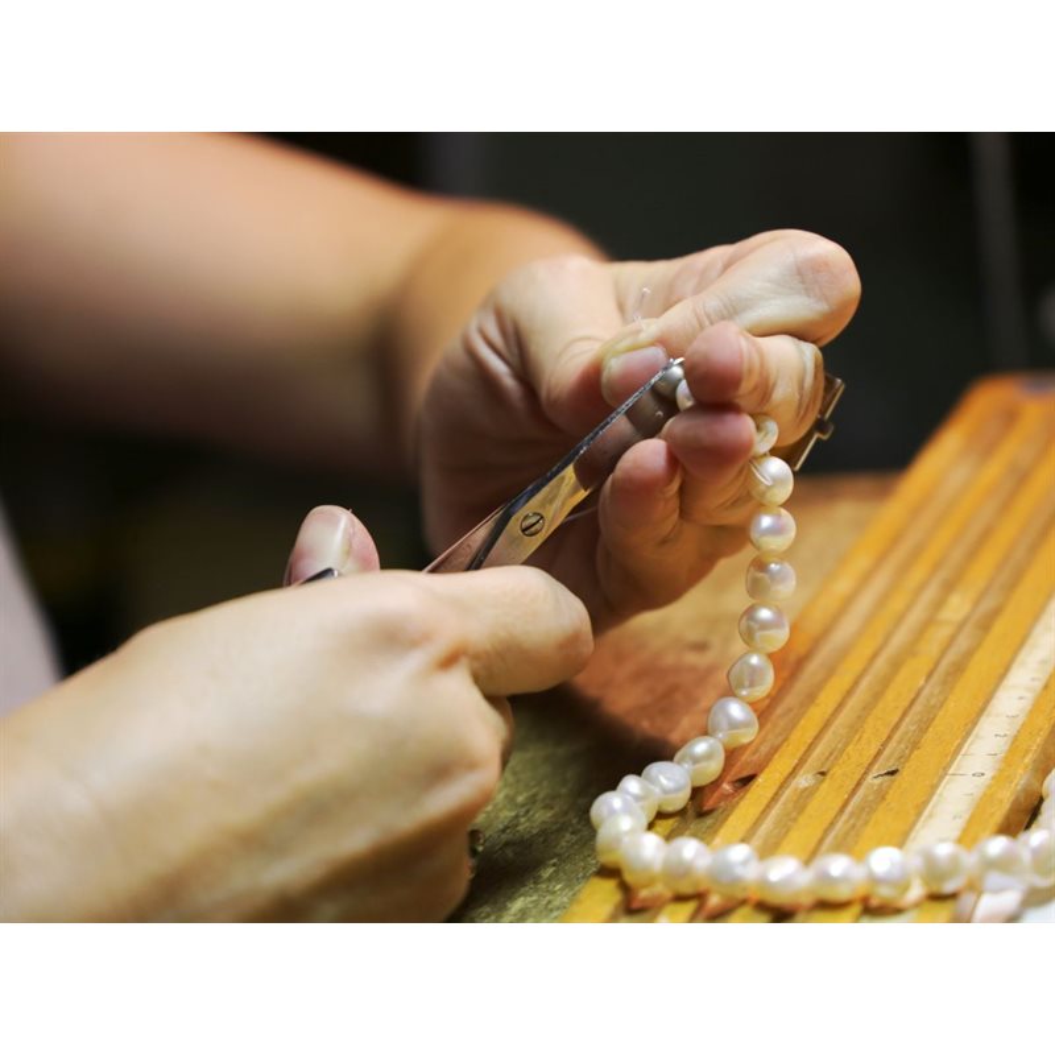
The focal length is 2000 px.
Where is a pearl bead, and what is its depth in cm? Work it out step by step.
Location: (783, 882)
Opposite edges: (756, 874), (813, 890)
Apparent size = √((813 - 756)² + (890 - 874)²) = 59 px
Physical size ≈ 1.0 cm
Depth = focal length · physical size / apparent size = 2000 · 1.0 / 59 = 33.9 cm
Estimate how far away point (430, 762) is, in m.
0.337
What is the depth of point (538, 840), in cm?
38.3
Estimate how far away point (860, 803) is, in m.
0.361
